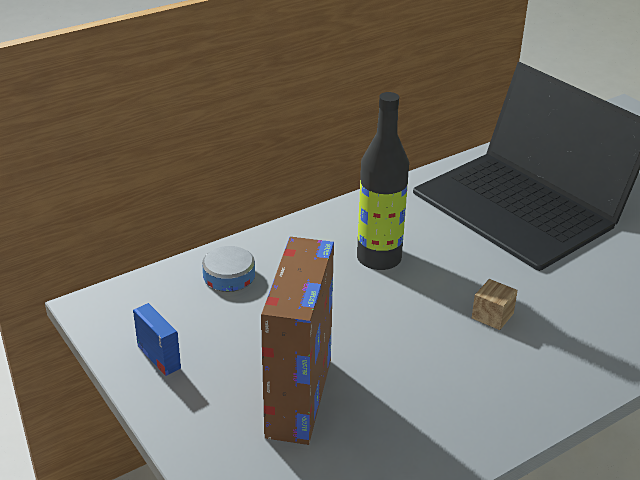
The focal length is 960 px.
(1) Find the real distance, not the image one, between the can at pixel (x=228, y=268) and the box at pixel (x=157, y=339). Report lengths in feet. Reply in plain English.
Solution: My estimate is 0.7 ft.
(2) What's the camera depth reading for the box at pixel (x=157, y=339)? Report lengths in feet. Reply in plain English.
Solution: Looks like 4.5 ft.
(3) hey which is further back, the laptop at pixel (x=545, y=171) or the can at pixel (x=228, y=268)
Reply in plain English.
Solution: The laptop is farther.
